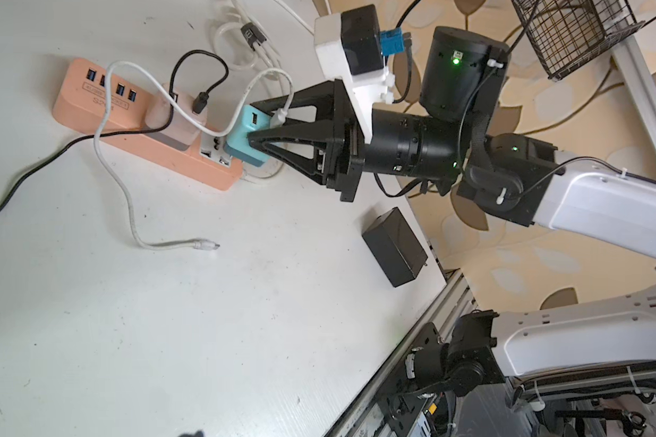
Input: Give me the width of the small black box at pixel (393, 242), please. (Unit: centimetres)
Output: 7.4 centimeters
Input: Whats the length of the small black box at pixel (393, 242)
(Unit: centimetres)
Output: My estimate is 10.6 centimeters.
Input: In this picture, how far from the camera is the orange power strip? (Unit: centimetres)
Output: It's about 29.5 centimeters away.
